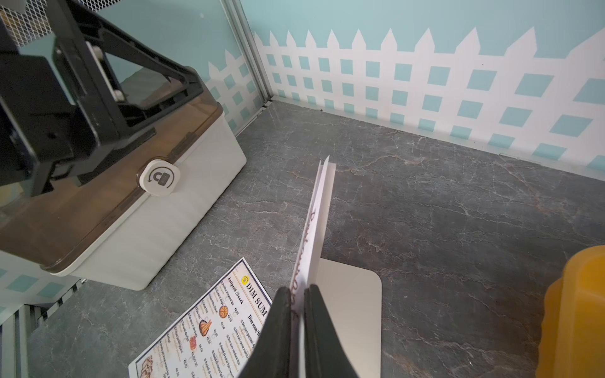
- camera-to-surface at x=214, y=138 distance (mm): 397
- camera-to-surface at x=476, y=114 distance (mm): 373
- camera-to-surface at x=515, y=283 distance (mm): 251
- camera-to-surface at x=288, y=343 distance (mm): 70
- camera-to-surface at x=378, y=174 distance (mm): 388
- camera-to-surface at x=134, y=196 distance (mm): 309
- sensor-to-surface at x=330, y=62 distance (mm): 486
